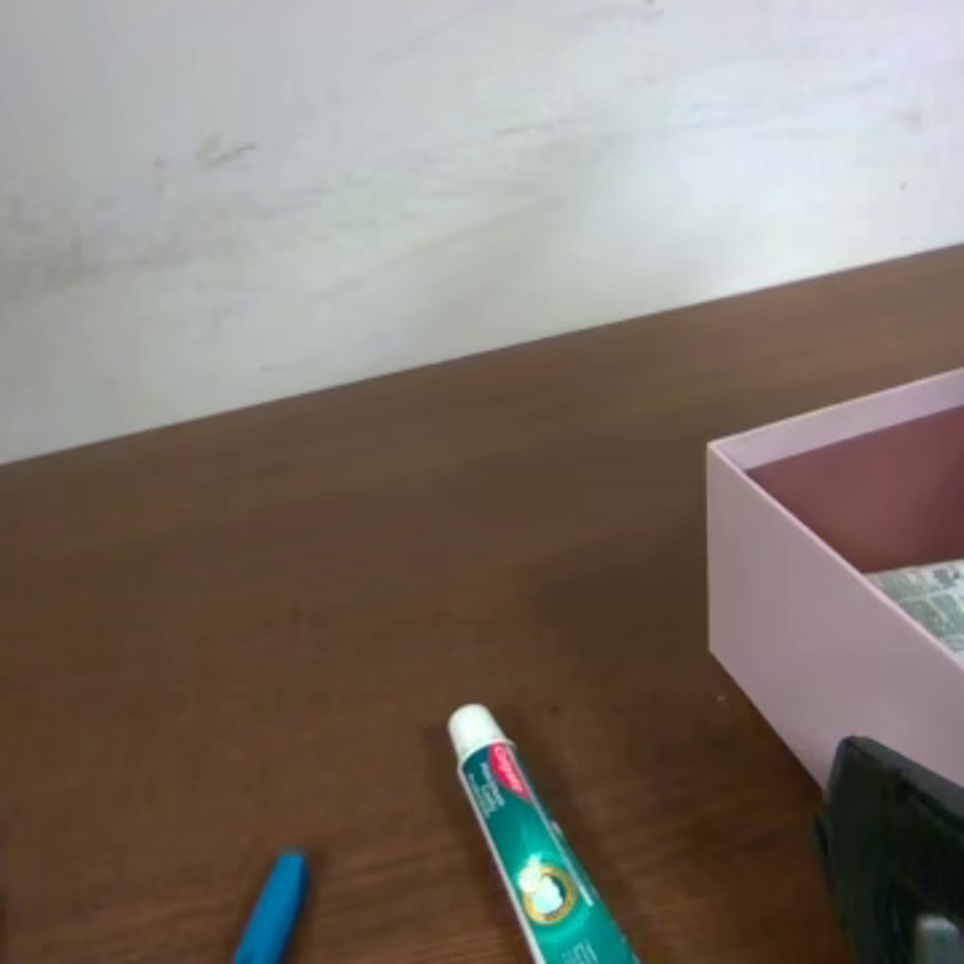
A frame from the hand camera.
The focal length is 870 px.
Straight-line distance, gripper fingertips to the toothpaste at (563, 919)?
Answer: About 169 millimetres.
